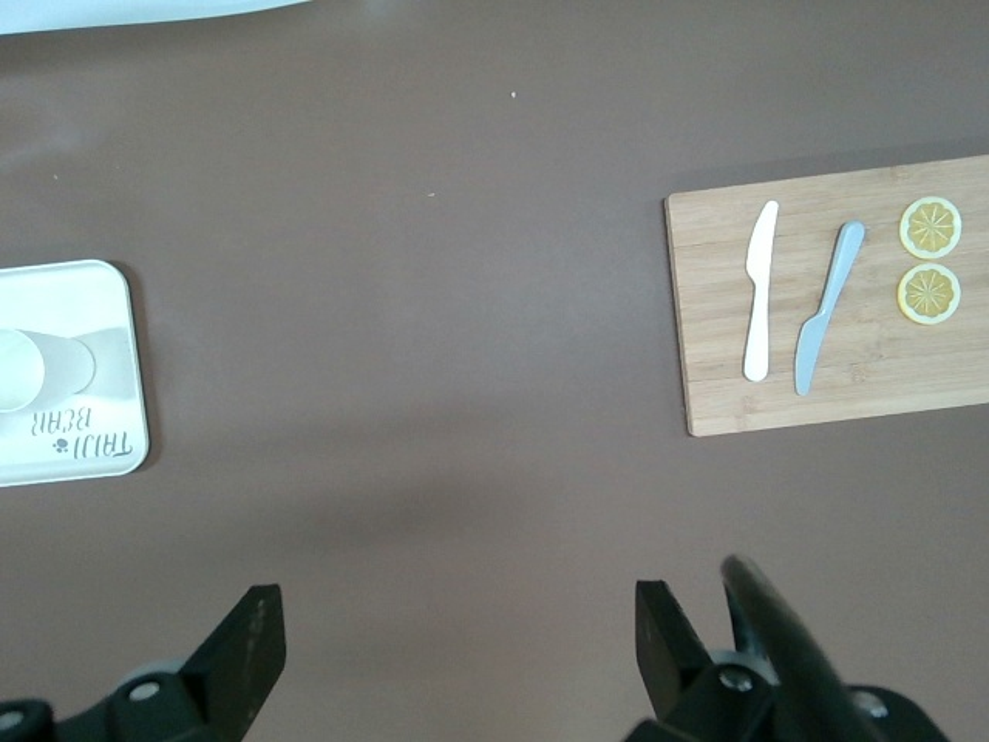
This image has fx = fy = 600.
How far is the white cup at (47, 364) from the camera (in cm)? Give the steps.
Real size ~ 6.7 cm
Edges: (47, 334), (47, 405)
Apparent size = 405 - 334 = 71 px
Distance = focal length * real size / apparent size = 600 * 6.7 / 71 = 56.6 cm
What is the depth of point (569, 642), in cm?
61.3
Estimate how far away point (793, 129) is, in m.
0.580
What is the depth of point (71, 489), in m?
0.619
